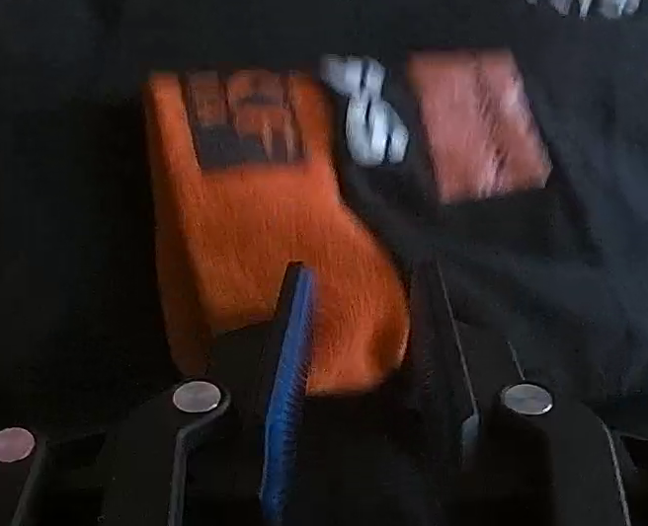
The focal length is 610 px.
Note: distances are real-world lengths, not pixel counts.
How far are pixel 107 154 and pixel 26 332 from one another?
0.051 metres

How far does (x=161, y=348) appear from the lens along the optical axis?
14.3 centimetres

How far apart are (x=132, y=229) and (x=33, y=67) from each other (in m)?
0.054

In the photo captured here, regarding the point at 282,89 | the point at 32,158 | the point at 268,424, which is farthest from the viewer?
the point at 282,89

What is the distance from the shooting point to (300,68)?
0.566 feet

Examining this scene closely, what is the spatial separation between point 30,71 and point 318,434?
4.80 inches

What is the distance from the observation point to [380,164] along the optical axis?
0.562 ft

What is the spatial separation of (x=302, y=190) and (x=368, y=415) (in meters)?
0.061

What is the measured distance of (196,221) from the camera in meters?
0.146

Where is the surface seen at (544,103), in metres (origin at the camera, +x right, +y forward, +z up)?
(0.078, 0.201, 0.055)

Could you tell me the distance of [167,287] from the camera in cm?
14.6

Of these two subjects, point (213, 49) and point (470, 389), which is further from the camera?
point (213, 49)

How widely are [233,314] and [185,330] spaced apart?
0.013 metres

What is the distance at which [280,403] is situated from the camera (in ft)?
0.265

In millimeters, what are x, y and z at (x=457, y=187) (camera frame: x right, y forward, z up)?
(41, 182, 23)

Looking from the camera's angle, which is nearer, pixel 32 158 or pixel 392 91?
pixel 32 158

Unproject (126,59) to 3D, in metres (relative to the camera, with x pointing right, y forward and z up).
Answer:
(-0.056, 0.159, 0.055)

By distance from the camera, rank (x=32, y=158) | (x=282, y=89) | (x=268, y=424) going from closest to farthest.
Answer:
(x=268, y=424), (x=32, y=158), (x=282, y=89)

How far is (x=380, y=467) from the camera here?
152 millimetres

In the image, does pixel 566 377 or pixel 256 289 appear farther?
pixel 566 377

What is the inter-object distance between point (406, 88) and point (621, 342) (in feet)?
0.345

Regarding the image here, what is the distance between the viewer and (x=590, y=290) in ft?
0.588

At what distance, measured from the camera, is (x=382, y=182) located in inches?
6.77
